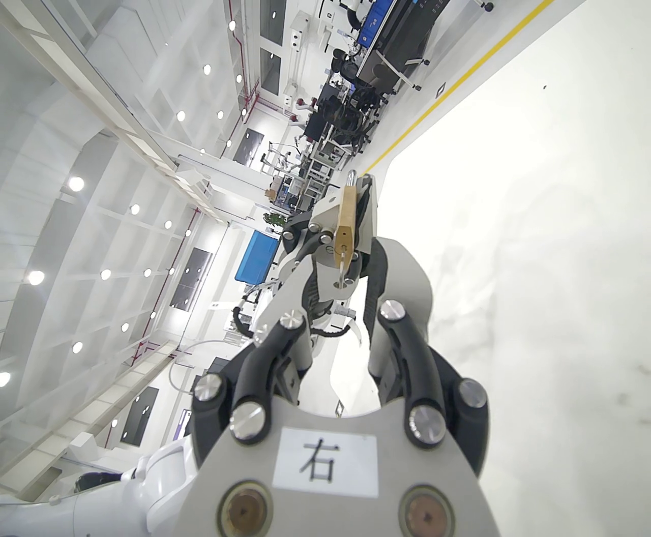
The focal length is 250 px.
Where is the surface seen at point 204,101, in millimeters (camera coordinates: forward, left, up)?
(4691, 2514, 3066)

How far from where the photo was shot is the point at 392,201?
552mm

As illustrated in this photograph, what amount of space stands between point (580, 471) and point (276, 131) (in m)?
6.785

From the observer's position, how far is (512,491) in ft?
0.543

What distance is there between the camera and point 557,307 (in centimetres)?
18.4

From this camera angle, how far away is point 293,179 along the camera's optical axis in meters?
5.182

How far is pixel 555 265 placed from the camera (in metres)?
0.195

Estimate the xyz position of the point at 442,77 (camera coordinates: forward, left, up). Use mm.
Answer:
(2192, -1033, 1649)

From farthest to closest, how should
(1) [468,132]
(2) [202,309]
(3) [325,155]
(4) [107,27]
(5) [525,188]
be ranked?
(2) [202,309] > (3) [325,155] > (4) [107,27] > (1) [468,132] > (5) [525,188]

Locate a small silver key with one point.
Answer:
[341, 279]

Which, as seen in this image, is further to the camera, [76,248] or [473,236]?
[76,248]

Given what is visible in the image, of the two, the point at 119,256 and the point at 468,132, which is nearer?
the point at 468,132

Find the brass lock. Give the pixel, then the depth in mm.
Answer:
[348,224], 139 mm

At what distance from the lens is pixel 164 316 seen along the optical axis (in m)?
5.504

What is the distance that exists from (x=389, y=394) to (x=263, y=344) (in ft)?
0.141

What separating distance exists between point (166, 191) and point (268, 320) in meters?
5.885

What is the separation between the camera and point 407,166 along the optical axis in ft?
1.760

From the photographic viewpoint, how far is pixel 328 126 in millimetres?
4208

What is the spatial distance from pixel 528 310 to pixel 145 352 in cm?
707.4
